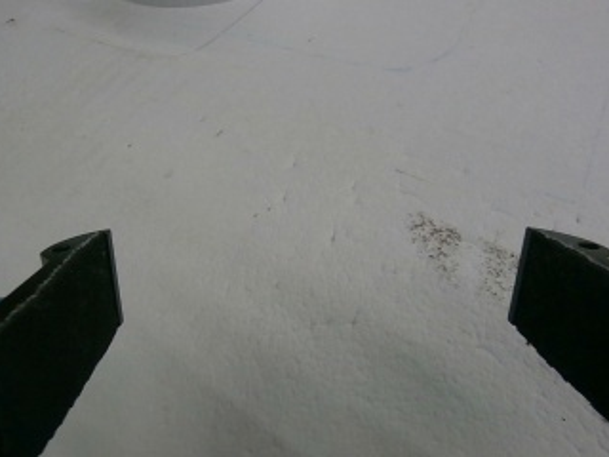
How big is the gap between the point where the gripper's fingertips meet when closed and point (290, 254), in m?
0.04

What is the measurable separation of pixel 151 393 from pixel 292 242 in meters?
0.07

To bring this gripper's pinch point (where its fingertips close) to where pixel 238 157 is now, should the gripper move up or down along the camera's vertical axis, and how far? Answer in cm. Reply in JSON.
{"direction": "up", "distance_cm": 3.8}

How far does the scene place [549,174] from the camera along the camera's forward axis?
168 millimetres

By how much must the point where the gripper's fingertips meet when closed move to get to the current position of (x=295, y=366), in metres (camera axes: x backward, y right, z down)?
(-0.015, -0.002, 0.036)

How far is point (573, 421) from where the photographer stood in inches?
4.57

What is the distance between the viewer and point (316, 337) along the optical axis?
13.2cm

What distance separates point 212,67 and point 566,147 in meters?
0.17

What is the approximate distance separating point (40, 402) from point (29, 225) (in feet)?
0.43

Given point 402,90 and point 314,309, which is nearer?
point 314,309

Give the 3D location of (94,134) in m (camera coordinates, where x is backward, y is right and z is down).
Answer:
(-0.199, -0.106, -0.047)

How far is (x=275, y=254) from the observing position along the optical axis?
0.15 m

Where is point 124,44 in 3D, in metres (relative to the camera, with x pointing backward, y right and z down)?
(-0.250, -0.113, -0.115)

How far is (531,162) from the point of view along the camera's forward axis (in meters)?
0.17

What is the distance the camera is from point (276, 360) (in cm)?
12.9

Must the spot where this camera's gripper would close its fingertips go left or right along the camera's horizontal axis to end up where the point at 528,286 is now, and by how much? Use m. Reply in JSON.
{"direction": "right", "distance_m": 0.048}

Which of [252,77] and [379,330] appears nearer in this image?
[379,330]

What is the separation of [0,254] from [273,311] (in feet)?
0.38

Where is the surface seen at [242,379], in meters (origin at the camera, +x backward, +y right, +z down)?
(-0.125, -0.019, 0.046)

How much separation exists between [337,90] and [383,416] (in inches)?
5.93

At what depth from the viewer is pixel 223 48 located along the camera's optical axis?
9.40 inches

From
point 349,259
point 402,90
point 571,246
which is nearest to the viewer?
point 571,246

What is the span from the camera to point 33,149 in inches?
7.70

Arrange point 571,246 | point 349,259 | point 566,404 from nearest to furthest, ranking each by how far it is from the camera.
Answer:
point 571,246 → point 566,404 → point 349,259

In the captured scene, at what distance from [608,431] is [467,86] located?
150 millimetres

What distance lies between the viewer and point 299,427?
11.7 cm

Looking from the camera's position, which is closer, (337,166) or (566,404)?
(566,404)
